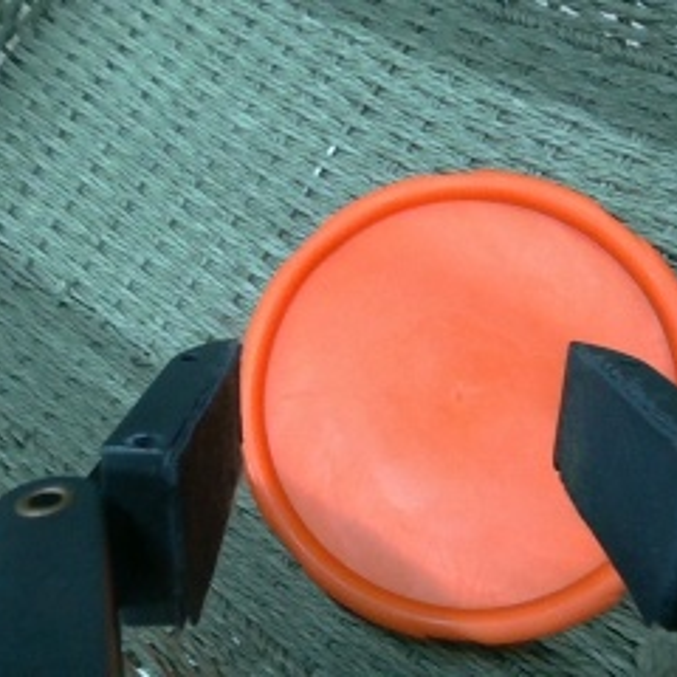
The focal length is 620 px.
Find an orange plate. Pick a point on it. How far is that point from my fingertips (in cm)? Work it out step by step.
Where the fingertips would meet: pixel (389, 374), depth ~ 11.2 cm
Orange plate: pixel (472, 269), depth ~ 20.5 cm
Forward = object depth - fingertip depth = 20.5 - 11.2 = 9.3 cm
Right of the fingertips ~ 3.5 cm
Down from the fingertips ~ -3.0 cm
Total distance = sqrt(forward**2 + right**2 + down**2) = sqrt(9.3**2 + 3.5**2 + (-3.0)**2) = 10.4 cm
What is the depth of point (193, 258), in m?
0.259
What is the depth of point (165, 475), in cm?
6.8
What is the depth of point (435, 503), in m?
0.193
